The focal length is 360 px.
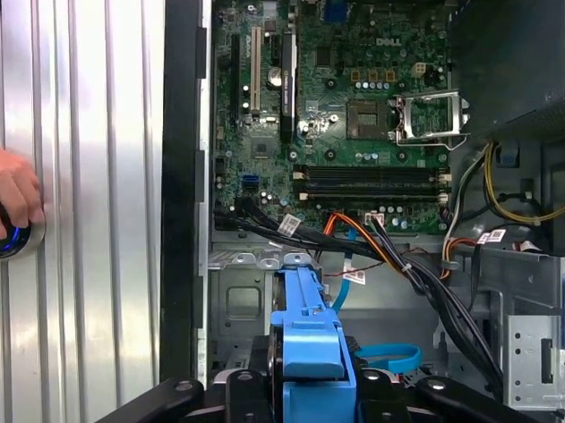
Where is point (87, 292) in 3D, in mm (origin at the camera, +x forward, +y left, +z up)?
(380, 212, -88)

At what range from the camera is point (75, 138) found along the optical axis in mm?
384

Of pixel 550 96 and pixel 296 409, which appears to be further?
pixel 550 96

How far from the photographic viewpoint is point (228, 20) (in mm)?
374

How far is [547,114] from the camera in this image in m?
0.269

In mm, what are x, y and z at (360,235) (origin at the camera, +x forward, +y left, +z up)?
(334, -73, -23)

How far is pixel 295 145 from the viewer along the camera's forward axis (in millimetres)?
371

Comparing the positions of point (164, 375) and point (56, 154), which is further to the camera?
point (56, 154)

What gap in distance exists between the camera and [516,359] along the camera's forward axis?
8.86 inches

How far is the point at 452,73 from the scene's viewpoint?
0.379 metres

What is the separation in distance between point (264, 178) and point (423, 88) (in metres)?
0.193

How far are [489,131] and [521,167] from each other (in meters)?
0.099

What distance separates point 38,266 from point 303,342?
382 millimetres

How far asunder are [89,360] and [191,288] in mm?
258

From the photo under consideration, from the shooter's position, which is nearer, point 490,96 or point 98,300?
point 490,96

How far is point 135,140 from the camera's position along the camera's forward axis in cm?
38.6

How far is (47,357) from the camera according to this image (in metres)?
0.378

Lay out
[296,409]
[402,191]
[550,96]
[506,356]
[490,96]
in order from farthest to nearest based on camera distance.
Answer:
1. [402,191]
2. [490,96]
3. [550,96]
4. [506,356]
5. [296,409]

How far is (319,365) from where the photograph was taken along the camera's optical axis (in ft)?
0.352

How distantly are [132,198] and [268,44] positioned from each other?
21.9cm

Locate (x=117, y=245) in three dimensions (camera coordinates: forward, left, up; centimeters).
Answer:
(38.3, 17.9, -3.7)

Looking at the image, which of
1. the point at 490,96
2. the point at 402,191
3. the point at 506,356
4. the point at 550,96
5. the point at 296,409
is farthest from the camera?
the point at 402,191

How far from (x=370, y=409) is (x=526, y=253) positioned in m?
0.222
